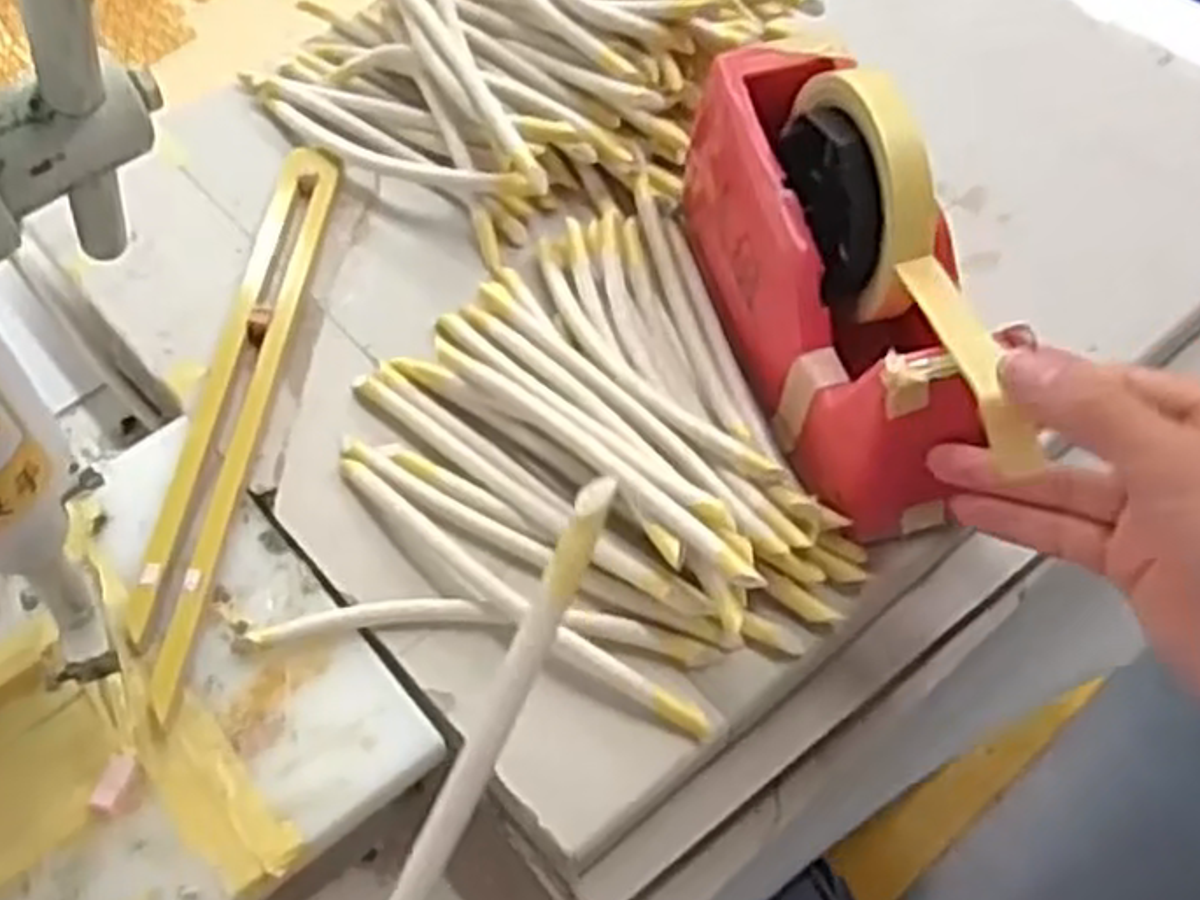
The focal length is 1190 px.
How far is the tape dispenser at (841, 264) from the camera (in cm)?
47.8
